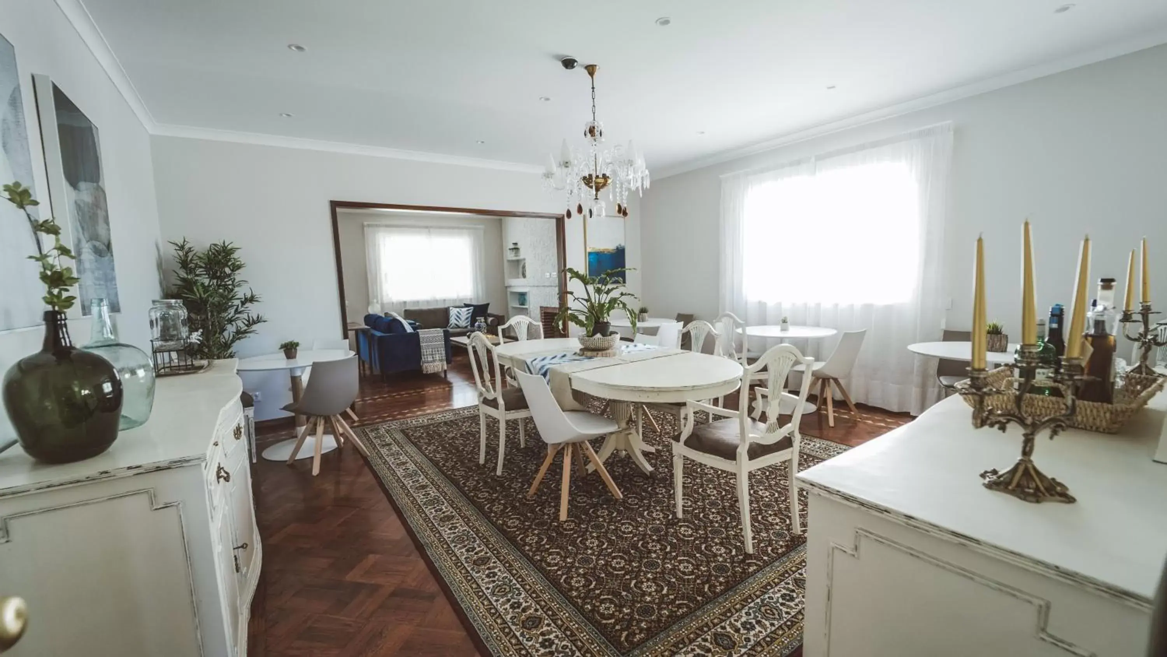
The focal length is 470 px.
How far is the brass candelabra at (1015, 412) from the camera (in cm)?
82.8
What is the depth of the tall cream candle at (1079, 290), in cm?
81.8
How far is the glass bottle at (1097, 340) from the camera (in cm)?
114.6
